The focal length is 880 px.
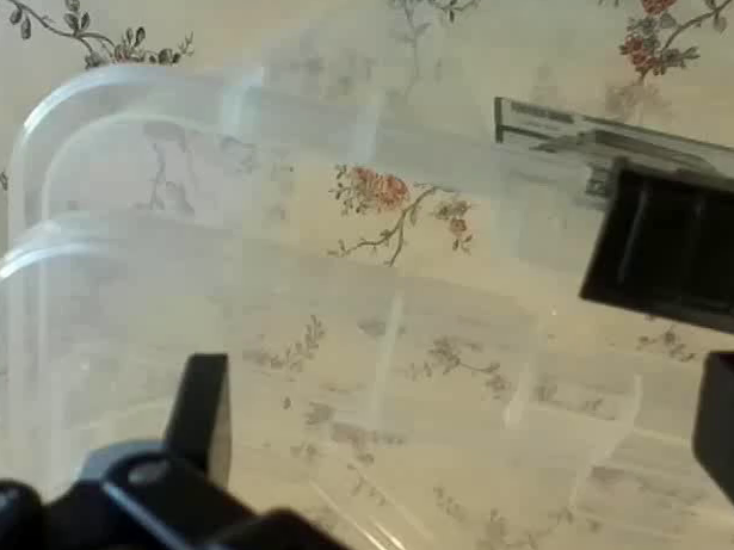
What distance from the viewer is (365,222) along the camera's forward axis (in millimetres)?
505

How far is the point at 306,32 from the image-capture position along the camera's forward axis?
443 millimetres

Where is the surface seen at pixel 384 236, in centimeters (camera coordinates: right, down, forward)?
(1.0, -2.2, 50.7)

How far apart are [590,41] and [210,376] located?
0.343 meters

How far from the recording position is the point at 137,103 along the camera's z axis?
208 millimetres

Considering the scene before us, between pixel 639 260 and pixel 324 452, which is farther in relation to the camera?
pixel 324 452

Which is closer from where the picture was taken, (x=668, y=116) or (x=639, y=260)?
(x=639, y=260)

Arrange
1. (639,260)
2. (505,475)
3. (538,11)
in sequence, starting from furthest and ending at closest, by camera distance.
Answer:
(505,475), (538,11), (639,260)

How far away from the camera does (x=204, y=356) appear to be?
5.93 inches

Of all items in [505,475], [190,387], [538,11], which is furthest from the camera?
[505,475]

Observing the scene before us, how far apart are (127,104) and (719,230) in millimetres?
137

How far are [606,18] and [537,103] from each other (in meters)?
0.052

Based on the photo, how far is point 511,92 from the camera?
17.67 inches

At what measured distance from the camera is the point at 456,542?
0.618 m

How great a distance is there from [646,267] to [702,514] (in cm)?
44.3

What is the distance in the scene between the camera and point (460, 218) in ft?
1.629

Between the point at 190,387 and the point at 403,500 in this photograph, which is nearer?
the point at 190,387

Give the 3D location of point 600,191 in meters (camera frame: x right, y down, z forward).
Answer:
(0.050, -0.018, 0.192)

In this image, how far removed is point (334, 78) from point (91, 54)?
13.3cm

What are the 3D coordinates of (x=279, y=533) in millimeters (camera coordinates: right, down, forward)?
(-9, 28, 93)

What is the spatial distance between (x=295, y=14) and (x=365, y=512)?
34.8cm

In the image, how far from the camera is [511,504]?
59.5cm

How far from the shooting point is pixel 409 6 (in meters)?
0.432
